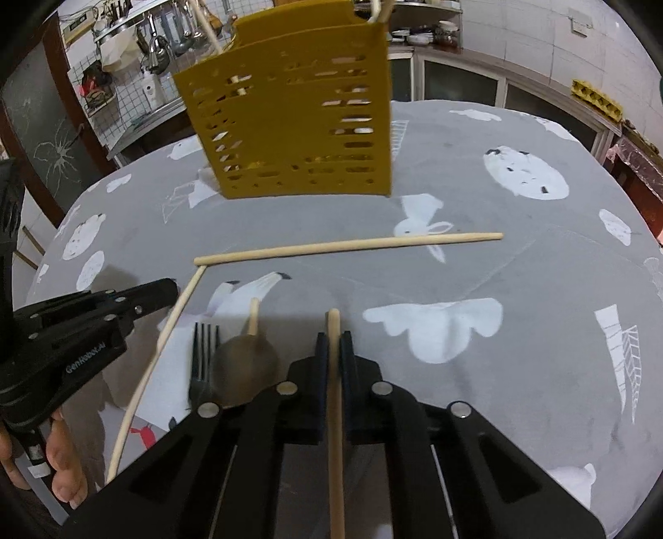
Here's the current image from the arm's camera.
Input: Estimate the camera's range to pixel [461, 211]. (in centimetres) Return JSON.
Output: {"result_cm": 17.0}
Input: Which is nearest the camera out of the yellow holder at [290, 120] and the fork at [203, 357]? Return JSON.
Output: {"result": "fork"}
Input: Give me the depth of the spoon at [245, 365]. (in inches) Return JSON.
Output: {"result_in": 5.0}
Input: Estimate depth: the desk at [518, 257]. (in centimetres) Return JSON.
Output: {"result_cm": 14.1}
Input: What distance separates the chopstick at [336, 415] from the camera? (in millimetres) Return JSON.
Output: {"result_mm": 108}
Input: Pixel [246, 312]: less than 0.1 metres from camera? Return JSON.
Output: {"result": false}
